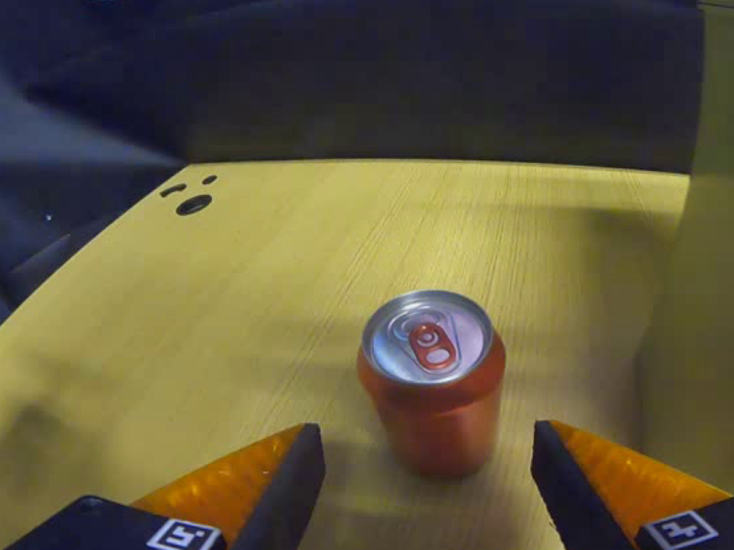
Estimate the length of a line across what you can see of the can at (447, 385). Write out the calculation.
Real size ≈ 5.5 cm
Opposite edges: (358, 373), (500, 392)
Apparent size = √((500 − 358)² + (392 − 373)²) = 143 px
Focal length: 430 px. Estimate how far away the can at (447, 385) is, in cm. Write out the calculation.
Depth = focal length × real size / apparent size = 430 × 5.5 / 143 = 16.5 cm
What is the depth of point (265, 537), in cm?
7.5
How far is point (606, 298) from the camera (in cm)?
31.0
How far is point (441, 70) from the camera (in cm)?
39.2
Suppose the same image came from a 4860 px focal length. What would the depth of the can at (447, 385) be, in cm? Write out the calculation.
Depth = focal length × real size / apparent size = 4860 × 5.5 / 143 = 186.9 cm
